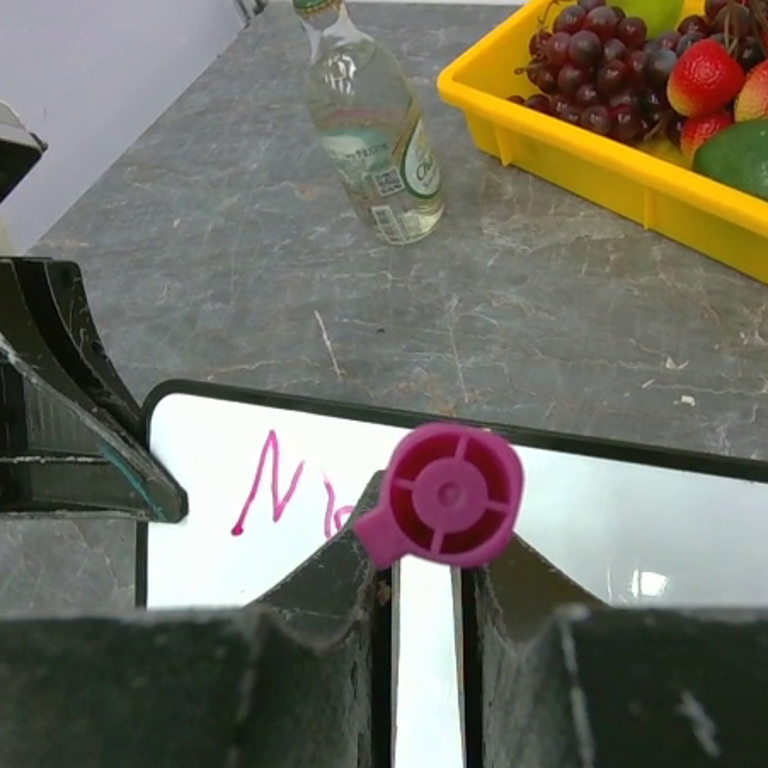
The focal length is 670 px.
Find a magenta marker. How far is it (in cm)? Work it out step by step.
Pixel: (443, 494)
Edges: (382, 495), (521, 495)
Apparent size = 521 - 382 = 139 px
Physical size ≈ 1.6 cm
Depth = focal length · physical size / apparent size = 670 · 1.6 / 139 = 7.7 cm
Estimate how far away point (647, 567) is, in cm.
19.2
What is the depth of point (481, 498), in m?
0.08
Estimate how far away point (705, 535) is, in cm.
18.4
